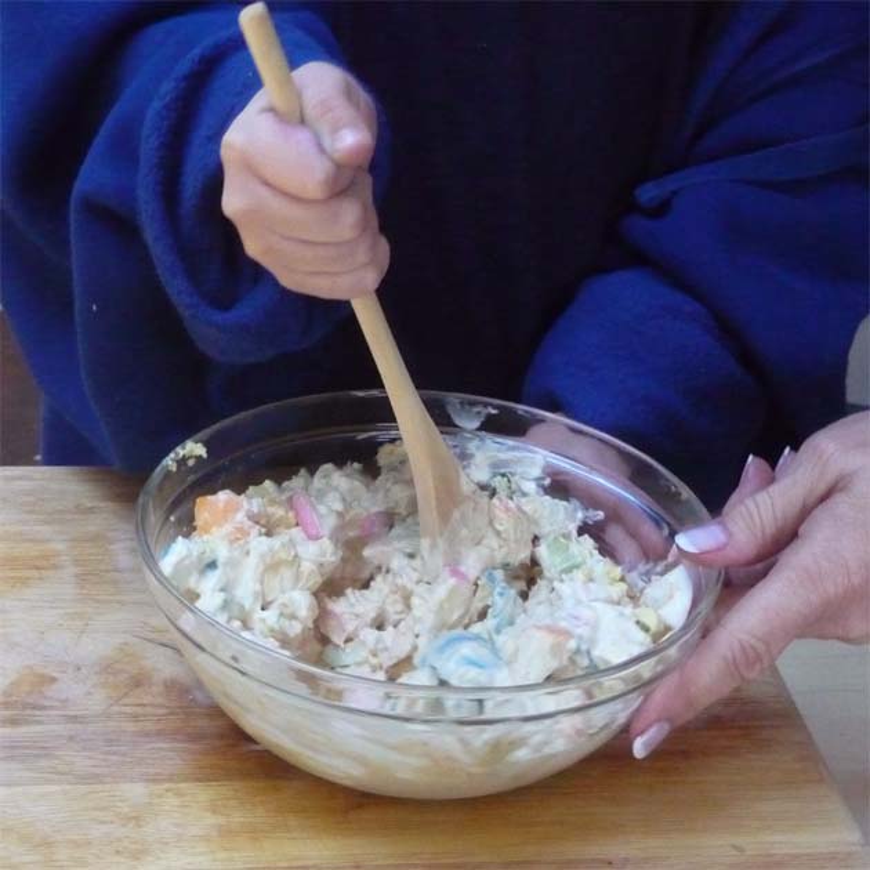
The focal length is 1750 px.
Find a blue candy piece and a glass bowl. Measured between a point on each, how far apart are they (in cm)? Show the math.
Blue candy piece: pixel (463, 659), depth ≈ 68.4 cm
Glass bowl: pixel (419, 714), depth ≈ 62.3 cm
Difference across the image ≈ 2.0 cm
Depth difference = 68.4 − 62.3 = 6.1 cm
Distance = √(difference across the image² + depth difference²) = √(2.0² + 6.1²) = 6.4 cm
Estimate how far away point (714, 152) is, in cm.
95.3
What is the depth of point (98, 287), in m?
0.822
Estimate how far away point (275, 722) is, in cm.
65.3
